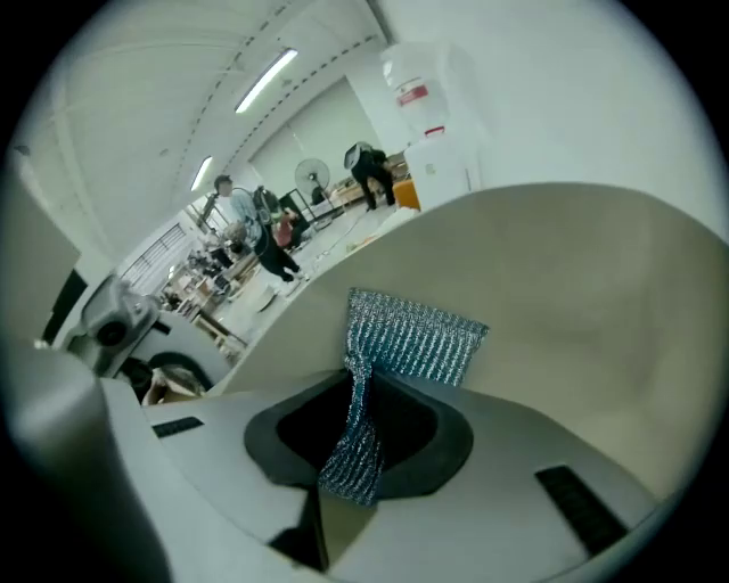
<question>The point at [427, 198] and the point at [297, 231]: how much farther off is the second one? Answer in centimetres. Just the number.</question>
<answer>252</answer>
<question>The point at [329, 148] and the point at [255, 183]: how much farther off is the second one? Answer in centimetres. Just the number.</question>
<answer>92</answer>
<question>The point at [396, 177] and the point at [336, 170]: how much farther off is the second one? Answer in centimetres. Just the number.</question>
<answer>49</answer>
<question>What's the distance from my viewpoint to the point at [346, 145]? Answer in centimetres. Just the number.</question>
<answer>293</answer>
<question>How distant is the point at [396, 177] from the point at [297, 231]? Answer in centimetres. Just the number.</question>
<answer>228</answer>
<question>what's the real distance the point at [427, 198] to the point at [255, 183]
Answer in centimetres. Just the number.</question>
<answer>524</answer>
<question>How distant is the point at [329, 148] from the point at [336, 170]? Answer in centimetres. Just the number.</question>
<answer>50</answer>
